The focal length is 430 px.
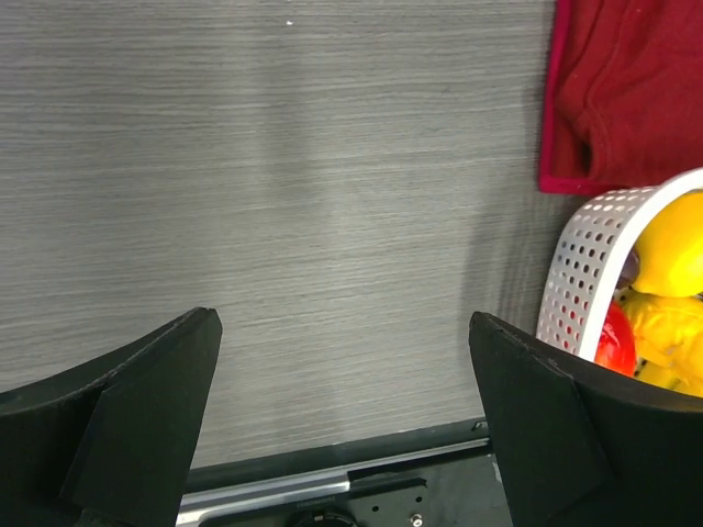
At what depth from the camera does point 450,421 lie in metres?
0.376

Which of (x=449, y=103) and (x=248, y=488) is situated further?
(x=248, y=488)

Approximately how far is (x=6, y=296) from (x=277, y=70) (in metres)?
0.229

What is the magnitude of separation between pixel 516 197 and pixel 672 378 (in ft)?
0.711

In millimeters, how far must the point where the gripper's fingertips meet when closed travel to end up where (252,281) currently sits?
172

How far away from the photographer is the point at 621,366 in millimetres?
324

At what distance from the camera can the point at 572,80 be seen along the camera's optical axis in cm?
28.9

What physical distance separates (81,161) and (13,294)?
0.327 ft

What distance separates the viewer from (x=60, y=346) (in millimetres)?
293

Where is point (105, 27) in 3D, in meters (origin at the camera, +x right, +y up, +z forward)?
(-0.144, 0.139, 0.249)

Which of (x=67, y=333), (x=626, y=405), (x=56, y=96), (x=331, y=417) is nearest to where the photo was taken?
(x=626, y=405)

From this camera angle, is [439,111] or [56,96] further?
[439,111]

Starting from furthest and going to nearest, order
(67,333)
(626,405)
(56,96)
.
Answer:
(67,333) > (56,96) > (626,405)

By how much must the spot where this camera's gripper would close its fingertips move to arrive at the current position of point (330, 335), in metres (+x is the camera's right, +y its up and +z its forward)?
(-0.014, -0.035, 0.181)

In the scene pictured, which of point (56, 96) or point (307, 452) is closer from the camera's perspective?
point (56, 96)

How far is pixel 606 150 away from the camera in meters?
0.284

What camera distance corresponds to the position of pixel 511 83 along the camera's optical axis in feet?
0.999

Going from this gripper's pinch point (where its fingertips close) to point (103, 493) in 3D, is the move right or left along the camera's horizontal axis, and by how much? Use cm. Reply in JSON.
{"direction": "left", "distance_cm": 4.3}

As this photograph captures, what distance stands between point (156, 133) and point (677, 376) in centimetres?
44.0

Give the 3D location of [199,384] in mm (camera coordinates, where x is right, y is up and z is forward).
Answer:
(-46, -36, 129)

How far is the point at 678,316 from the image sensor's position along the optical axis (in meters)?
0.325

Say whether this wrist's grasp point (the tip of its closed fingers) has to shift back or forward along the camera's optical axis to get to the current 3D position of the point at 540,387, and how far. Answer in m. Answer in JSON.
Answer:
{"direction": "back", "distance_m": 0.055}

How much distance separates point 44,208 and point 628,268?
397 millimetres

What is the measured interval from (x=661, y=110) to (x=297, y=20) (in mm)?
255

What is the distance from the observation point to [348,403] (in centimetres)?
35.0

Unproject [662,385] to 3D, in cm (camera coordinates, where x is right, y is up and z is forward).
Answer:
(27.7, -10.7, 38.0)

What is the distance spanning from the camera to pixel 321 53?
0.275m
